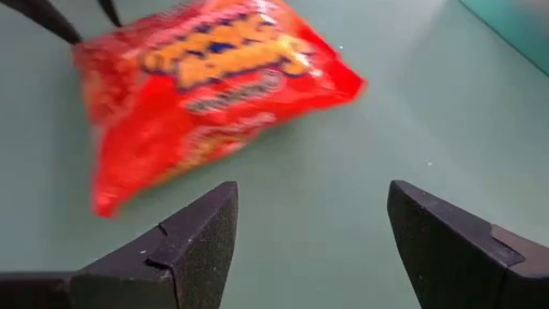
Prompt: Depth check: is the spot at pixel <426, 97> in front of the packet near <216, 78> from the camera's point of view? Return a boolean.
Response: false

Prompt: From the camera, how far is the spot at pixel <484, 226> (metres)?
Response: 0.075

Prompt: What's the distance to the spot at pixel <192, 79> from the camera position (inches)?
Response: 6.6

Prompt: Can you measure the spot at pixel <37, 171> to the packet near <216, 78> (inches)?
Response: 4.8

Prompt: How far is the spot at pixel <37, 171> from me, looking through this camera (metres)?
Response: 0.203

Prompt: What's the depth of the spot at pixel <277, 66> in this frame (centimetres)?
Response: 16.8

